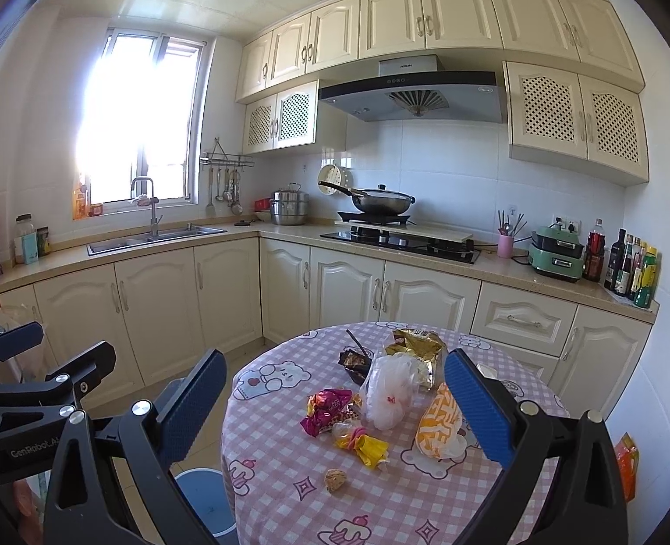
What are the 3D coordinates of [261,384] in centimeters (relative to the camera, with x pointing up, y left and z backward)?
(-18.2, 12.0, -40.3)

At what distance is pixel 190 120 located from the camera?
1604 millimetres

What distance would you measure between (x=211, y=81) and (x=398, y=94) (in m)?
1.44

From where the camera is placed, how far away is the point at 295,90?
1517 mm

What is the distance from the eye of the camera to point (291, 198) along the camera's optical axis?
5.833 feet

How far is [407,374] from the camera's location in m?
0.34

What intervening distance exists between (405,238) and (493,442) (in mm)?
1217

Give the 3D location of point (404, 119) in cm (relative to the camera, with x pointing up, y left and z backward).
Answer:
(95.2, -43.0, -145.4)

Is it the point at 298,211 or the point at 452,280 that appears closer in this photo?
the point at 452,280

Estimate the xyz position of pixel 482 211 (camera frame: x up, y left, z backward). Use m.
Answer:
(0.337, -0.812, -1.307)

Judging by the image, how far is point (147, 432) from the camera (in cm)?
5.6

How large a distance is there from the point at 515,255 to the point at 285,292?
1.29 metres

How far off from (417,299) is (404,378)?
74.9 cm

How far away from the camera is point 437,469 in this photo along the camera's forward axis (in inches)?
9.67

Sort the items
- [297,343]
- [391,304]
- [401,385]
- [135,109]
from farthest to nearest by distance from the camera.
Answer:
1. [135,109]
2. [391,304]
3. [297,343]
4. [401,385]

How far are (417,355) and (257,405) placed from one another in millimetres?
292

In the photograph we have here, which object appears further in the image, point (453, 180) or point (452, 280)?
point (453, 180)

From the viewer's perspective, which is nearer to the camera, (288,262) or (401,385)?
(401,385)

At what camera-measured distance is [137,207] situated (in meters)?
1.34

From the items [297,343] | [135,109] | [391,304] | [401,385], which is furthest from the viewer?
[135,109]

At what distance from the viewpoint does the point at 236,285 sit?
148.2 centimetres

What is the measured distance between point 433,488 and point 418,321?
2.872 ft

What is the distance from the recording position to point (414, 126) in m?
1.43
